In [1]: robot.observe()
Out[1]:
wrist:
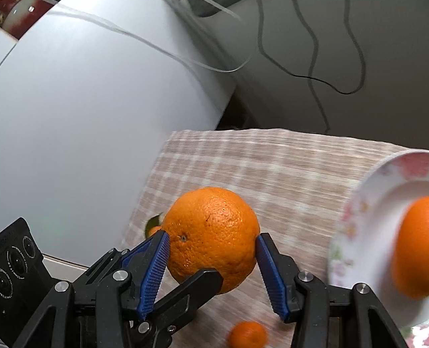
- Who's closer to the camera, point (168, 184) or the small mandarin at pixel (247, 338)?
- The small mandarin at pixel (247, 338).
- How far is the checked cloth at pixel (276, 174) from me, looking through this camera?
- 0.241 m.
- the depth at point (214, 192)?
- 0.130 m.
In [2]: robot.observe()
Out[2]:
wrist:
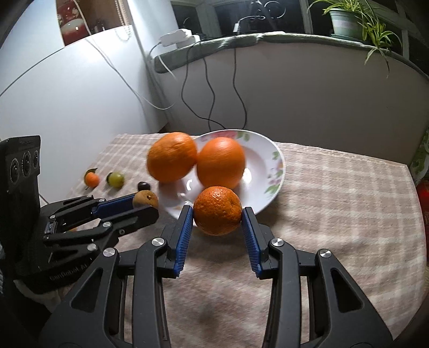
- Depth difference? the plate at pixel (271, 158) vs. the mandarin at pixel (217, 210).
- 0.112 m.
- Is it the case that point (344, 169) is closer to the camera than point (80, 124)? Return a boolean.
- True
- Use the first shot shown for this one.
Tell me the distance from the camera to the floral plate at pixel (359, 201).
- 0.144 m.
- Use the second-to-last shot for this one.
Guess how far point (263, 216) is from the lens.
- 0.226 m.
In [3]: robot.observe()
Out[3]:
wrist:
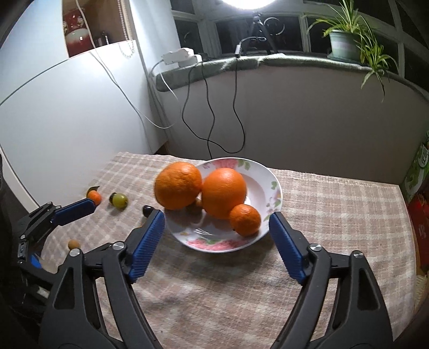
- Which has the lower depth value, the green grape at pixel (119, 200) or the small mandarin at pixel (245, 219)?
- The small mandarin.
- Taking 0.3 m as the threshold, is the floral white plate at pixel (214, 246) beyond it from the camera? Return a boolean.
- False
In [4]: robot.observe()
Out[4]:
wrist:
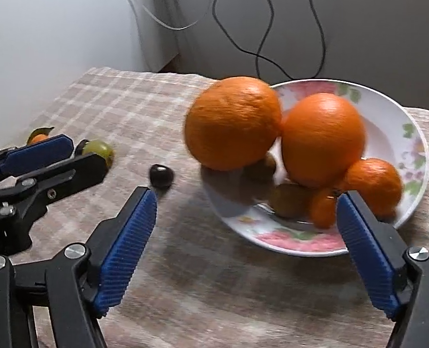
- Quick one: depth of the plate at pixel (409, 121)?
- 0.200 m.
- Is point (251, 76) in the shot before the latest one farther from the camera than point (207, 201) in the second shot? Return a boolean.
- True
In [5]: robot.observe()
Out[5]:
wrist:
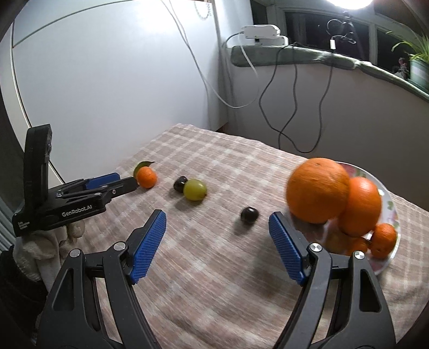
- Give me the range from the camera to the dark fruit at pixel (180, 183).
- 0.255 m.
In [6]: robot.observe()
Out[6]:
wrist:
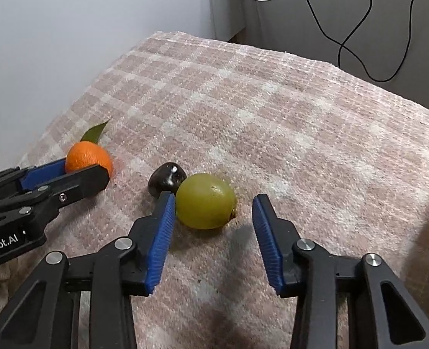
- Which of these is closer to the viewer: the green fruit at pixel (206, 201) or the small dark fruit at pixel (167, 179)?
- The green fruit.
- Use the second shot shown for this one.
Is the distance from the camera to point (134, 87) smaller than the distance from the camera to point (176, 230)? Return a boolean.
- False
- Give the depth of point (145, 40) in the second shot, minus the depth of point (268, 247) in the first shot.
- 0.398 m.
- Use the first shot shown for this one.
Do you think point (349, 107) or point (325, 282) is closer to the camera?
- Point (325, 282).
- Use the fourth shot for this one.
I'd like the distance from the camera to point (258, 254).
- 0.204 m.
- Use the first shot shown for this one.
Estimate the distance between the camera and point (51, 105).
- 0.259 m.
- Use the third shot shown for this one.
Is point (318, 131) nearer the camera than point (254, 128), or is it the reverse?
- Point (318, 131).
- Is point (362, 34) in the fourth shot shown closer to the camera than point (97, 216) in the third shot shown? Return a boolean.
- False
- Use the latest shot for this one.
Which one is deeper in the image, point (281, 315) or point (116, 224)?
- Point (116, 224).
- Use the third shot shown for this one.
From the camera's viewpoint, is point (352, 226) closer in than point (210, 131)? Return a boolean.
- True
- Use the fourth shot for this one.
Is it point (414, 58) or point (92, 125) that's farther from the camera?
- Point (414, 58).
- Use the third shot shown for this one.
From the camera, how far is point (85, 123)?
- 0.392 m.
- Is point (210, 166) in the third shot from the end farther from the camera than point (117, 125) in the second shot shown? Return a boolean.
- False
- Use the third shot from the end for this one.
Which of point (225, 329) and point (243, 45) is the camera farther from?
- Point (243, 45).
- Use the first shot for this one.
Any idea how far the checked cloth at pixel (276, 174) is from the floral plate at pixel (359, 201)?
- 0.111 m.
